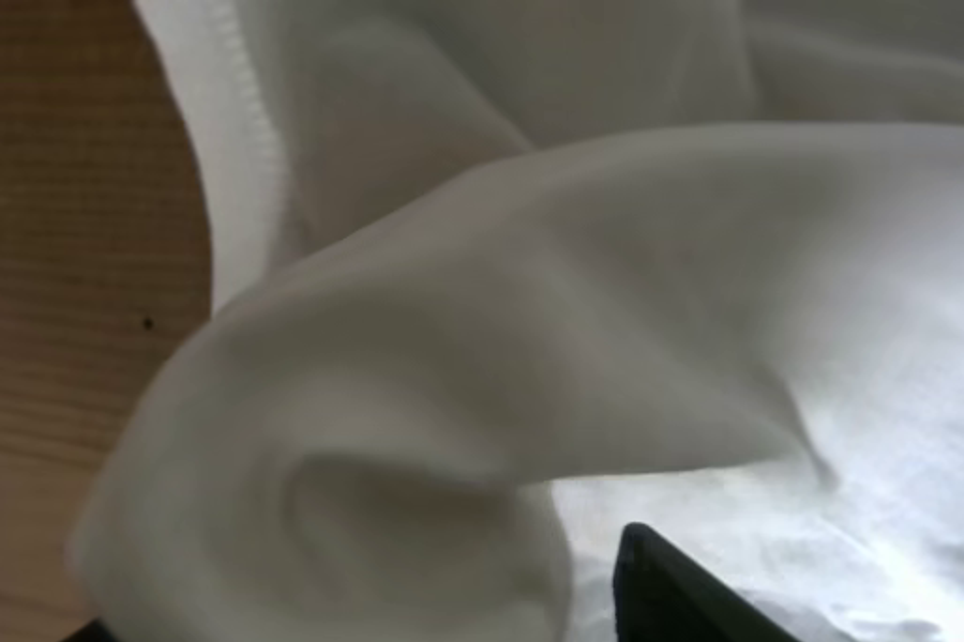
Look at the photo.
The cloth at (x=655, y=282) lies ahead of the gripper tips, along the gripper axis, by 4.4cm.
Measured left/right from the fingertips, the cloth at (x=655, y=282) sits 4.6cm right.
